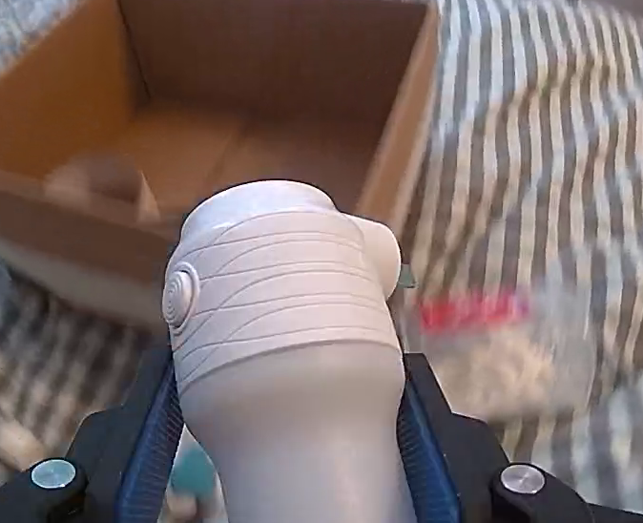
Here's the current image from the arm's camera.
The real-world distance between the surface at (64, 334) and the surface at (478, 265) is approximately 9 inches.
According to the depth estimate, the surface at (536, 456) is 9 inches from the camera.
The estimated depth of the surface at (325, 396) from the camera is 4 inches.
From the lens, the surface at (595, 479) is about 8 inches away.
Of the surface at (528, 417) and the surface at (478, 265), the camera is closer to the surface at (528, 417).
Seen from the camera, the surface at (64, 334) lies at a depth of 12 inches.
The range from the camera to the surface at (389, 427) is 4 inches.
